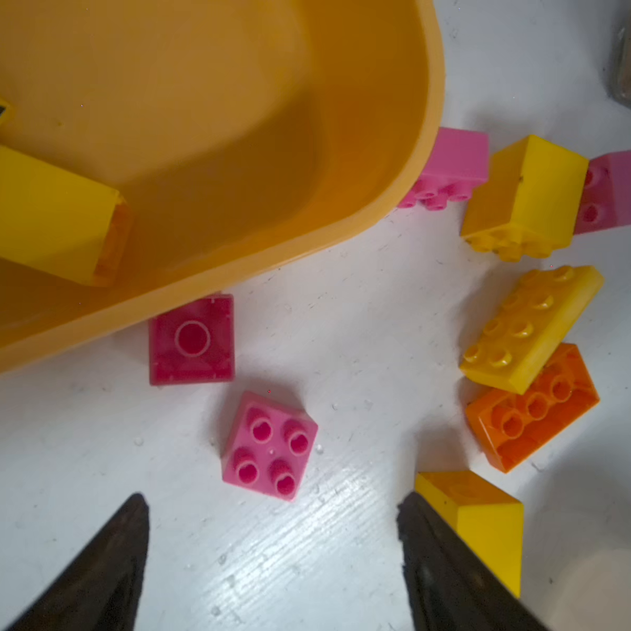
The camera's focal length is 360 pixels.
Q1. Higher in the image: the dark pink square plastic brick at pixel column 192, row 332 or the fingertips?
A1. The dark pink square plastic brick at pixel column 192, row 332

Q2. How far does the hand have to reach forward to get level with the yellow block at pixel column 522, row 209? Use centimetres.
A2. 9.0 centimetres

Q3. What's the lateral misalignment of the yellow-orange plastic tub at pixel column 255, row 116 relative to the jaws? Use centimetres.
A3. 0.6 centimetres to the left

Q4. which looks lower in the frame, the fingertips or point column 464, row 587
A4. Point column 464, row 587

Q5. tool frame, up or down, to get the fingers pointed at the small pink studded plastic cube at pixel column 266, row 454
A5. Down

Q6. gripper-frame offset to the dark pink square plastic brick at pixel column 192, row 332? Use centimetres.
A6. 3.0 centimetres to the left, then 1.8 centimetres up, then 5.8 centimetres forward

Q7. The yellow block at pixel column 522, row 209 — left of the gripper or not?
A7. No

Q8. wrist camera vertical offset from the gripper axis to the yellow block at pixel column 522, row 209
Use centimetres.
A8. 5.5 centimetres up

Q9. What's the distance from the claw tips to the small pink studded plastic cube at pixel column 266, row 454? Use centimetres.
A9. 5.1 centimetres

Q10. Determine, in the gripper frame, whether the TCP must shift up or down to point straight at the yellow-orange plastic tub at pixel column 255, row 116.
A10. Up

